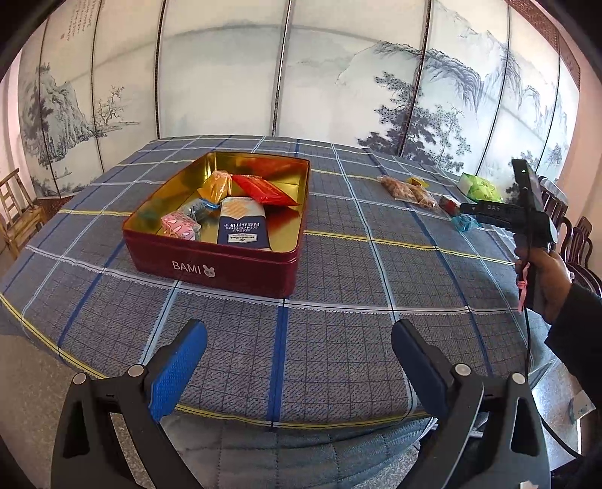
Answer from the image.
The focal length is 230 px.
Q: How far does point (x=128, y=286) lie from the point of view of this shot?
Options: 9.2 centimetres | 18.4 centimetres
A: 18.4 centimetres
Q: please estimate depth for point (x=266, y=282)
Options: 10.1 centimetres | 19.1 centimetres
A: 19.1 centimetres
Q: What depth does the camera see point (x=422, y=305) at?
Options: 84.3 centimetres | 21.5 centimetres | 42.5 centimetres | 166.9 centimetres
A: 21.5 centimetres
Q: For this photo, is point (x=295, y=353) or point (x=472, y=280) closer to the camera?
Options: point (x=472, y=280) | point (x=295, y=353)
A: point (x=295, y=353)
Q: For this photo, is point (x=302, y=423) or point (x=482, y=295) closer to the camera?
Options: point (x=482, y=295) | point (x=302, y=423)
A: point (x=302, y=423)
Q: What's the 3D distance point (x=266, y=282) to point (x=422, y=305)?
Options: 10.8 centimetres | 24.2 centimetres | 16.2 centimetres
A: 16.2 centimetres
